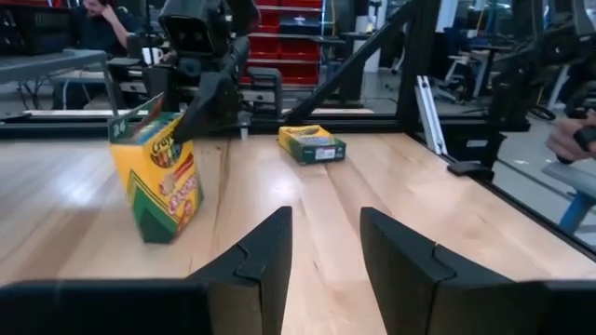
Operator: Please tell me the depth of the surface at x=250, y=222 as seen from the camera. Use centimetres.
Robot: 29.9 cm.
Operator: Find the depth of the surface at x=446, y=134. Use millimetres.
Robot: 589 mm.
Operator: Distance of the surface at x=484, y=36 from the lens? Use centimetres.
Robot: 388.9 cm.
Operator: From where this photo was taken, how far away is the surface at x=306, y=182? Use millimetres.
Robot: 380 mm.
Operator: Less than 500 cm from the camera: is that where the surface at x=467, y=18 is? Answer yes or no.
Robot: Yes.
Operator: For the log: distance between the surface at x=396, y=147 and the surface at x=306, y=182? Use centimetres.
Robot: 20.9 cm.
